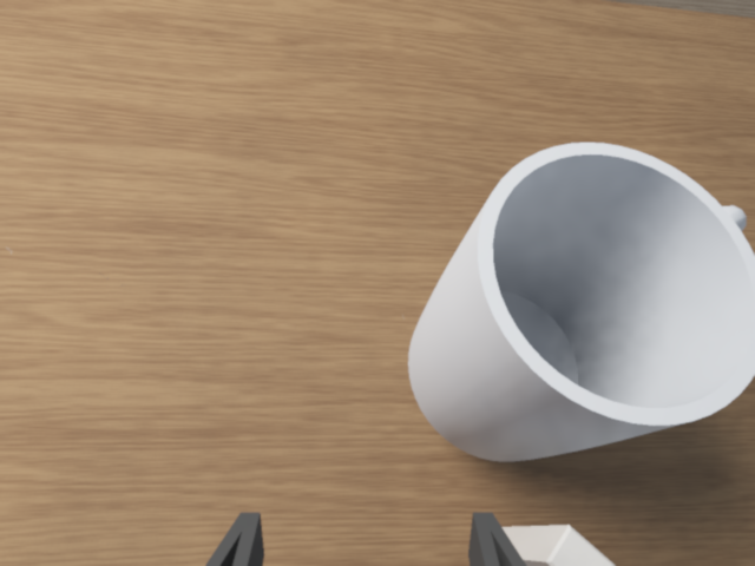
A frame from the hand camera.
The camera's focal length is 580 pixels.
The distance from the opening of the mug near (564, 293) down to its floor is 9.4cm.
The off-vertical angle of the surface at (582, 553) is 90°.
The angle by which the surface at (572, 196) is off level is 90°.
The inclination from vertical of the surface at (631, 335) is 2°.
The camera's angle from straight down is 25°.
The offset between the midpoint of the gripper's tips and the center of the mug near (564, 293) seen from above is 9.0cm.
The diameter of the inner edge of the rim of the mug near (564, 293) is 7.1cm.
